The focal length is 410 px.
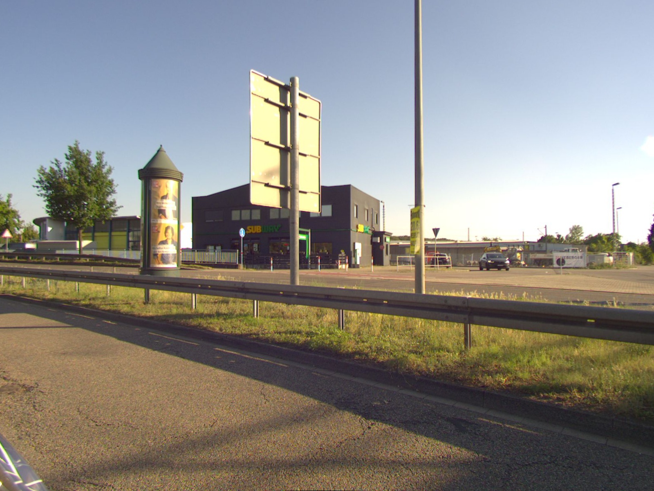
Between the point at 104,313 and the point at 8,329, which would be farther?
the point at 104,313

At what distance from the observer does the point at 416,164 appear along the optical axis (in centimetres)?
809

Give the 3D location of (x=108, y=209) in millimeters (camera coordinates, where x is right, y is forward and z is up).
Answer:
(-18945, 35292, 3017)

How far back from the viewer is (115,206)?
3550 centimetres

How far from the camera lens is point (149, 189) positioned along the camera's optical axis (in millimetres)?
15956

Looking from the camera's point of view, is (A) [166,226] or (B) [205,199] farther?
(B) [205,199]

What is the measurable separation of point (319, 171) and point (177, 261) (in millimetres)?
8284

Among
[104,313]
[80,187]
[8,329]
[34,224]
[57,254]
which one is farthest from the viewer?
[34,224]

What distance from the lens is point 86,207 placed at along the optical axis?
34050 millimetres

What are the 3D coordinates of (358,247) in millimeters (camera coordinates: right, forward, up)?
(2966, 38369, -220)

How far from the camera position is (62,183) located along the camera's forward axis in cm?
3311

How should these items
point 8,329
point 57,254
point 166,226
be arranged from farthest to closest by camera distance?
point 57,254 → point 166,226 → point 8,329

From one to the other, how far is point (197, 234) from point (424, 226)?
38.6 m

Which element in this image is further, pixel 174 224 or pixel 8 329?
pixel 174 224

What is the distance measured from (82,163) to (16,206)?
12842mm

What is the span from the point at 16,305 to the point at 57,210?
27.6 m

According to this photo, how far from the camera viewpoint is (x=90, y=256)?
34154 millimetres

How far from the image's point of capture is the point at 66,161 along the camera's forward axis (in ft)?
112

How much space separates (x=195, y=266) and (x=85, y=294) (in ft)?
66.7

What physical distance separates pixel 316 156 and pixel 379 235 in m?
32.9

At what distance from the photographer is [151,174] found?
51.8ft

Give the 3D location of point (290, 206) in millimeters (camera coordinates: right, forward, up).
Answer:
(-909, 10190, 955)

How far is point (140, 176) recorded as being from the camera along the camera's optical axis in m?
16.0
